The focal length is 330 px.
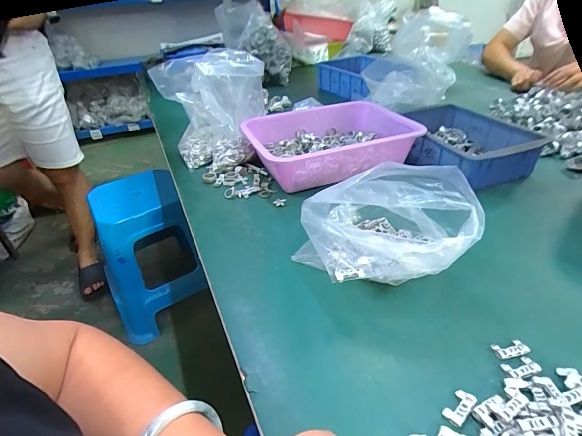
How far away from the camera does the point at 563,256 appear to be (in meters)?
0.418

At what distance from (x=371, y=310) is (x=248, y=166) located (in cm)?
38.7

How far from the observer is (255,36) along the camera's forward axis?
1165 mm

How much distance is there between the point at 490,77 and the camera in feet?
3.656

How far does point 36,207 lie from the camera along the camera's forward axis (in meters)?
1.851

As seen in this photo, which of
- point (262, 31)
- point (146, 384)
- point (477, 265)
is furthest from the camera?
point (262, 31)

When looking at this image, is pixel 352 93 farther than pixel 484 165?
Yes

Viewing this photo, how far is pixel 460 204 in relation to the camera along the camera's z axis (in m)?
0.331

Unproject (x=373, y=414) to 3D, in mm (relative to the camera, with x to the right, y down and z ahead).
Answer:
(68, 164, 271)

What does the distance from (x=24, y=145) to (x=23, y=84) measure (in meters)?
0.219

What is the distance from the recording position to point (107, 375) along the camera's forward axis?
24.1cm

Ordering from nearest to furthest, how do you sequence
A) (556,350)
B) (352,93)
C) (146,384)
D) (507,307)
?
(146,384)
(556,350)
(507,307)
(352,93)

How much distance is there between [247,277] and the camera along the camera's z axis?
16.18 inches

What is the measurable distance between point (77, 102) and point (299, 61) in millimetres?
1876

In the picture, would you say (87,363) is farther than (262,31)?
No

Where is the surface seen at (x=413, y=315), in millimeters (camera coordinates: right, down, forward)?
(133, 105, 353)

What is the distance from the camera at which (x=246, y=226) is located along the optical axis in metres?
0.500

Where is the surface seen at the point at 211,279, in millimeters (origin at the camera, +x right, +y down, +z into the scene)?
(-100, 77, 410)

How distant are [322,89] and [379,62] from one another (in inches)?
11.73

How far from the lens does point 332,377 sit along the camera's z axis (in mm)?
301

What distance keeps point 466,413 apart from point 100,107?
289.7cm

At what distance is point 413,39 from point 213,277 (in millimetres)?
1087

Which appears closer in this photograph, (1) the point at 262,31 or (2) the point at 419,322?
(2) the point at 419,322
